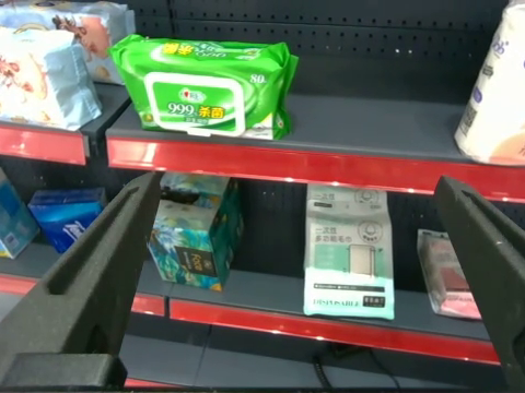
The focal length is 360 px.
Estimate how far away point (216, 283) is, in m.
0.700
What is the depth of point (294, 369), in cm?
93.4
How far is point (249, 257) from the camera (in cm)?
78.4
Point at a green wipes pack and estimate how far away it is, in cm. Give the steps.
Pixel: (206, 86)
Edges: (126, 83), (287, 91)
Span in the image = √((287 − 126)² + (91 − 83)²) = 161 px
Physical span ≈ 18.1 cm
Depth = focal length × physical span ÷ span in the image = 360 × 18.1 ÷ 161 = 40.5 cm
